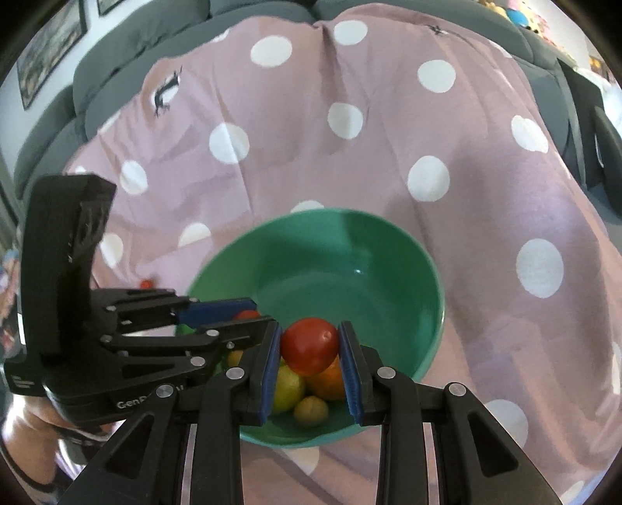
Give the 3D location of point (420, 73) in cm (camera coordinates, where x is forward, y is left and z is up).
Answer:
(26.1, -17.6, 30.7)

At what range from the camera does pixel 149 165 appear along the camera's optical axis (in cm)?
32.8

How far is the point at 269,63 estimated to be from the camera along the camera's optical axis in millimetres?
273

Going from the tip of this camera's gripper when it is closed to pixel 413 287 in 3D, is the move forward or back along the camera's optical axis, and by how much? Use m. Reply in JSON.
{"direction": "forward", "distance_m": 0.051}

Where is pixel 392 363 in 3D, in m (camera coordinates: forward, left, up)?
(0.177, -0.067, -0.081)

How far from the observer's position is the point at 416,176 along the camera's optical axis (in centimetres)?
30.2

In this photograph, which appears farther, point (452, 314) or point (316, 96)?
point (316, 96)

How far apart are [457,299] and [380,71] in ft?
1.204

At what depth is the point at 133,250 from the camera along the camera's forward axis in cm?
37.3

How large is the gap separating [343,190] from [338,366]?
28.3cm

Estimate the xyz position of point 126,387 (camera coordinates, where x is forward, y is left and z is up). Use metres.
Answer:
(0.063, 0.071, -0.047)

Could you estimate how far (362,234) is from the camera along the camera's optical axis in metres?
0.223

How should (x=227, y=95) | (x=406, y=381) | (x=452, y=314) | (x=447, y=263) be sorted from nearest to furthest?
1. (x=406, y=381)
2. (x=452, y=314)
3. (x=447, y=263)
4. (x=227, y=95)

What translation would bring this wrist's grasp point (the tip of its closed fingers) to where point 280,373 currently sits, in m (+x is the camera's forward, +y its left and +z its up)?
(0.043, 0.025, -0.048)

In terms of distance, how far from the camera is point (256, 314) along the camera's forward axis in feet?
0.567

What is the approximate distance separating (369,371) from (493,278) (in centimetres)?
23.3

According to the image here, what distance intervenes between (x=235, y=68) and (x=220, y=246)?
0.956 feet

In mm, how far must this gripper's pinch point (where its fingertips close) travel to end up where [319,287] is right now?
128

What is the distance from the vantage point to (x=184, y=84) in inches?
11.01

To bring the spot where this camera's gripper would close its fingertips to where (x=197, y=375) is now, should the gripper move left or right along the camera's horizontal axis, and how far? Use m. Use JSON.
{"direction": "left", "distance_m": 0.051}

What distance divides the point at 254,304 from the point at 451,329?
197mm

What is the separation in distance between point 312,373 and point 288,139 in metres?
0.355

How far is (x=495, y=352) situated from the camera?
0.173 m

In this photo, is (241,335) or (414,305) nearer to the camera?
(241,335)

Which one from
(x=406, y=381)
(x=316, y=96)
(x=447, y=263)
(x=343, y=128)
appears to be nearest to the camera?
(x=406, y=381)

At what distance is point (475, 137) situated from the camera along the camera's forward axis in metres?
0.239

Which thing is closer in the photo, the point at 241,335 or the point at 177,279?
the point at 241,335
